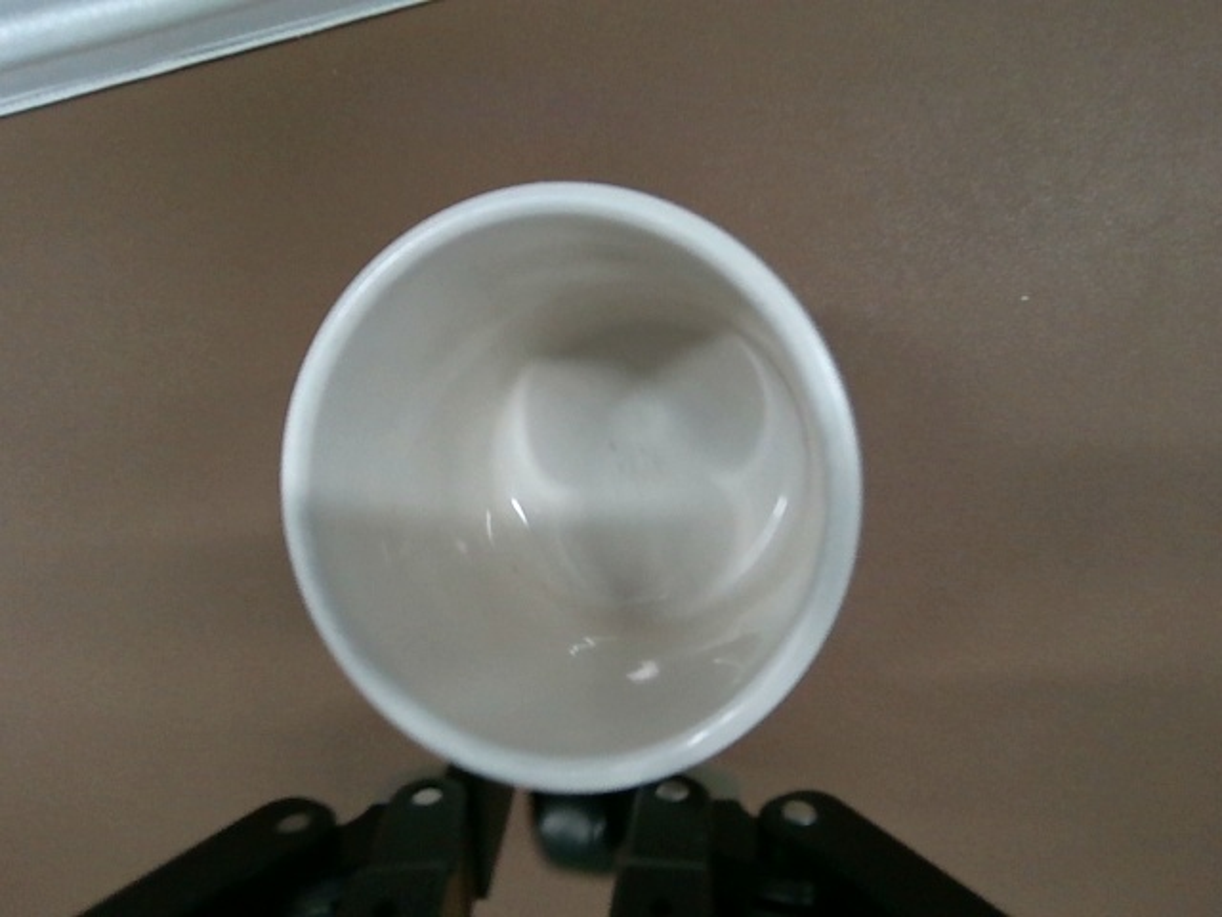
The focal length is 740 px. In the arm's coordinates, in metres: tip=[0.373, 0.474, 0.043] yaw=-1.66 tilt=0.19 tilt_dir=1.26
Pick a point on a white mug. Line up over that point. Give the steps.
White mug: at (569, 476)
Spot straight below the gripper: (566, 730)
Error right in the picture ~ -0.007 m
Error up in the picture ~ 0.054 m
Picture right, in the arm's axes = (cos(yaw), sin(yaw)) = (cos(-1.66), sin(-1.66)) = (-0.089, -0.996)
Picture up, in the arm's axes = (-sin(yaw), cos(yaw)) = (0.996, -0.089)
Move = error right * picture right + error up * picture up = -0.007 * (-0.089, -0.996) + 0.054 * (0.996, -0.089) = (0.054, 0.002) m
Goal = tip + move = (0.373, 0.474) + (0.054, 0.002) = (0.427, 0.476) m
Length of the move = sqrt(0.054**2 + 0.002**2) = 0.054 m
Already lined up (within 0.02 m)? 0.054 >= 0.02, so no
